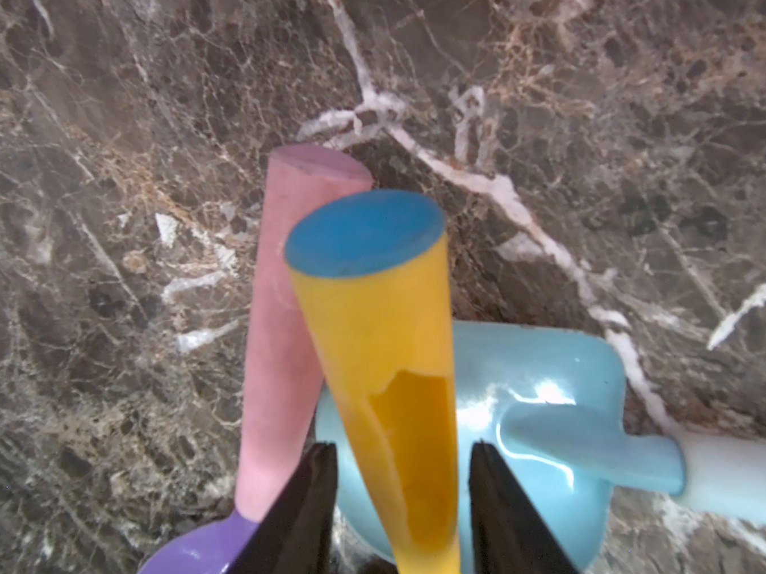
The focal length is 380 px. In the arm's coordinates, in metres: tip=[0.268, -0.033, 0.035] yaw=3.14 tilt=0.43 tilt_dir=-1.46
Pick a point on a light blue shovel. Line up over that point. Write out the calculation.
Light blue shovel: at (541, 384)
Going straight down, the gripper lands at: (402, 462)
Error right in the picture ≈ 0.037 m
Error up in the picture ≈ 0.015 m
Picture right, in the arm's axes = (cos(yaw), sin(yaw)) = (cos(3.14), sin(3.14)) = (-1.000, 0.002)
Picture up, in the arm's axes = (-sin(yaw), cos(yaw)) = (-0.002, -1.000)
Move = error right * picture right + error up * picture up = 0.037 * (-1.000, 0.002) + 0.015 * (-0.002, -1.000) = (-0.037, -0.015) m
Goal = tip + move = (0.268, -0.033) + (-0.037, -0.015) = (0.231, -0.048) m
Length of the move = sqrt((-0.037)^2 + (-0.015)^2) = 0.040 m
Lined up already (within 0.02 m)? 0.040 >= 0.02, so no
